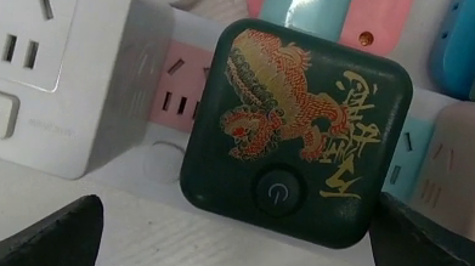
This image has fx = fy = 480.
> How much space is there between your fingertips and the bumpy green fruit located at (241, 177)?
I can't spot any bumpy green fruit.
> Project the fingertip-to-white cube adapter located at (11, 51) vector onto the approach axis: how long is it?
Approximately 2 centimetres
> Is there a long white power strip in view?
Yes
